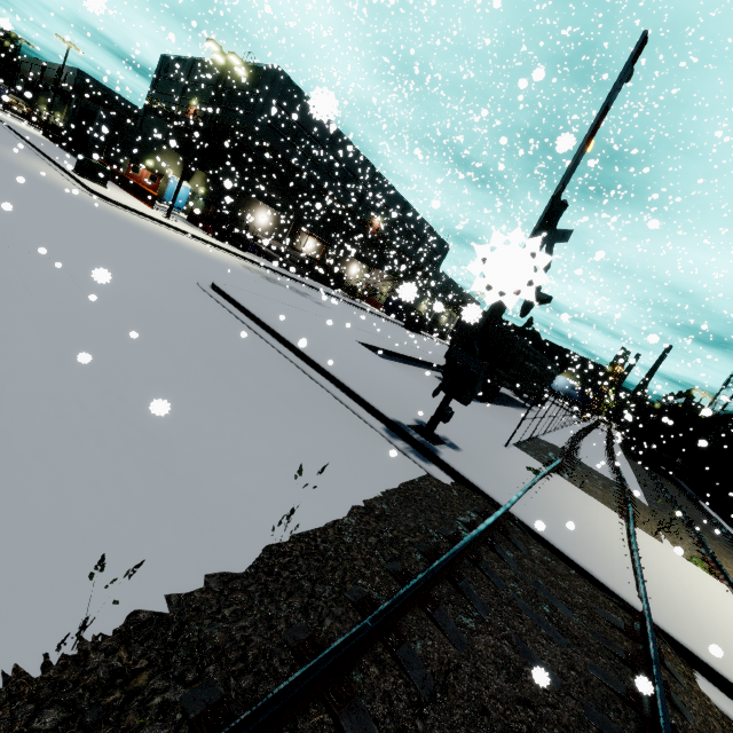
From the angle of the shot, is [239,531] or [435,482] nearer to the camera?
[239,531]

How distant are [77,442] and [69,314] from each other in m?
3.25

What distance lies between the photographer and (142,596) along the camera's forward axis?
7.80ft

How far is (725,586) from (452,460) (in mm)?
7354

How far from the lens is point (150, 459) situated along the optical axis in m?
3.54

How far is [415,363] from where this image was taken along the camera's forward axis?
837 inches

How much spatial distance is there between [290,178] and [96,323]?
32804 mm

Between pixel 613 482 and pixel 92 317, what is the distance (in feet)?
54.3

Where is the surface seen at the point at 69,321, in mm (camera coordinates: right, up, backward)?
(-4299, 654, -5301)

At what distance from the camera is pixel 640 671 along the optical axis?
392 cm

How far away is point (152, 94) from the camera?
4484 cm

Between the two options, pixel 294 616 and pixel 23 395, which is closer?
pixel 294 616

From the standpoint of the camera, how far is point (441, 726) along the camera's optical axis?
2463 millimetres

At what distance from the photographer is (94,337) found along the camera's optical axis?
5215mm

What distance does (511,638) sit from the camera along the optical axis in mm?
3555

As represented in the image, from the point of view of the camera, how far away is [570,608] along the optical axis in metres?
4.54

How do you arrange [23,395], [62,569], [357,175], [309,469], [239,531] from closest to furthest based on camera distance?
[62,569]
[239,531]
[23,395]
[309,469]
[357,175]

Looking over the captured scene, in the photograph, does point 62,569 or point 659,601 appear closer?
point 62,569

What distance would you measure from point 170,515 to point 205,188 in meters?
40.4

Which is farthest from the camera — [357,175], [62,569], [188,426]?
[357,175]

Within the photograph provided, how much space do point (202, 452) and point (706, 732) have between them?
5.94m

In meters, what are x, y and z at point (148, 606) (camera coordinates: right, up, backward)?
(-1.39, -1.53, -2.34)

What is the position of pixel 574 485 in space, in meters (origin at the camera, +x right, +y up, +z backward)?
(5.96, -3.40, -10.51)
